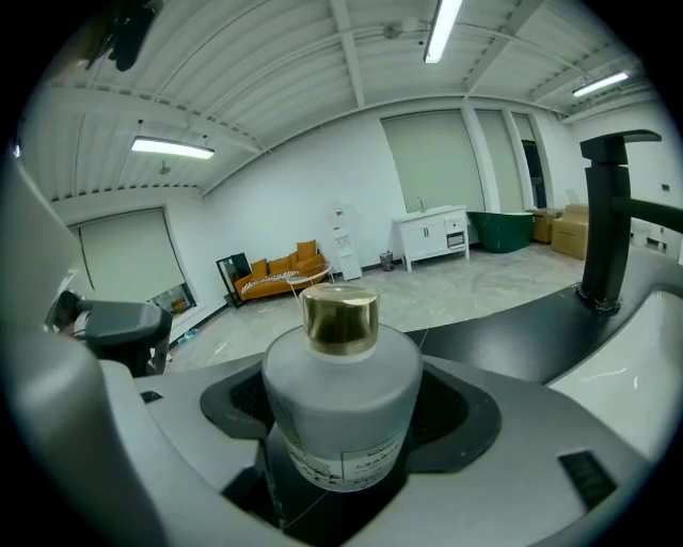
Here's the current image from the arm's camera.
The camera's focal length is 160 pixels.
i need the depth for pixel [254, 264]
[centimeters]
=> 320.1
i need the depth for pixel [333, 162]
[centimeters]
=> 239.1
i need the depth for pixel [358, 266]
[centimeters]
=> 264.2
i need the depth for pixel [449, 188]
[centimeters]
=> 227.8
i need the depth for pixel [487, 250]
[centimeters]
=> 208.2
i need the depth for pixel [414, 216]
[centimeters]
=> 203.3
